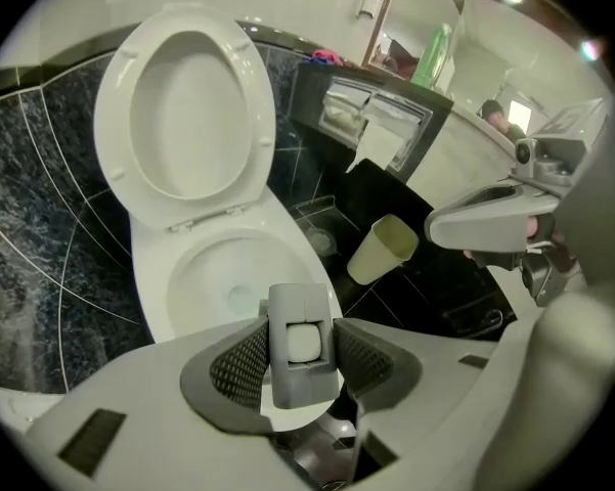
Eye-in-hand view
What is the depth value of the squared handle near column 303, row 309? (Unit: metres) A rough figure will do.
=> 0.10 m.
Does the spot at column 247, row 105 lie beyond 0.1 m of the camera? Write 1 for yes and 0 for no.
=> 1
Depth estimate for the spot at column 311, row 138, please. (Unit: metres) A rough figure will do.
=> 0.68 m.
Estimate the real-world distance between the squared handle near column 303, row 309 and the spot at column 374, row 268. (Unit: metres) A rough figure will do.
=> 0.66 m.
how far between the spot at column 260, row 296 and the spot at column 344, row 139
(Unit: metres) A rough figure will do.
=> 0.56 m.
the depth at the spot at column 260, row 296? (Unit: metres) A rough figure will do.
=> 0.48 m.
